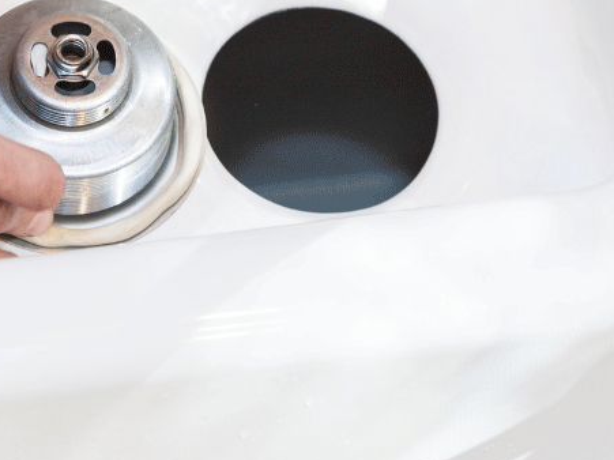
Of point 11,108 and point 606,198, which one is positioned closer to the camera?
point 606,198

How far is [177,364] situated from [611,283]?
168 mm

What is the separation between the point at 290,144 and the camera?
0.75m

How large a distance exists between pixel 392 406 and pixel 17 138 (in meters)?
0.24

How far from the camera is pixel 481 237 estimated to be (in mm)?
548

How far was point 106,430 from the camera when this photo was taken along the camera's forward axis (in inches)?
21.5

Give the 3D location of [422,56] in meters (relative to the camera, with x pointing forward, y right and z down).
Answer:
(0.77, 0.06, -0.10)

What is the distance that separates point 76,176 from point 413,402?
8.8 inches

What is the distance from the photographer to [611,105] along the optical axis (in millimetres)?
706

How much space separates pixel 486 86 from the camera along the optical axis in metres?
0.75

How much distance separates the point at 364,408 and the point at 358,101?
25 cm

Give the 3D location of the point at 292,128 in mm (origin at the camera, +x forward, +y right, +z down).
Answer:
(757, -9, -56)

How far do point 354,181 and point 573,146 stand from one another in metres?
0.11

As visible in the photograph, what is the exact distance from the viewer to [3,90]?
681 mm

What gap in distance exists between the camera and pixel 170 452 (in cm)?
56

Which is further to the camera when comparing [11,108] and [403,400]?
[11,108]

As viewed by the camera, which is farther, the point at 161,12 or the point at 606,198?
the point at 161,12

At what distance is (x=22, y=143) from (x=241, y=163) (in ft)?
0.43

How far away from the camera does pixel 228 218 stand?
0.72 metres

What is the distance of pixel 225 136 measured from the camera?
0.75m

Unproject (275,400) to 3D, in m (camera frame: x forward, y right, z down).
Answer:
(0.54, -0.01, 0.07)
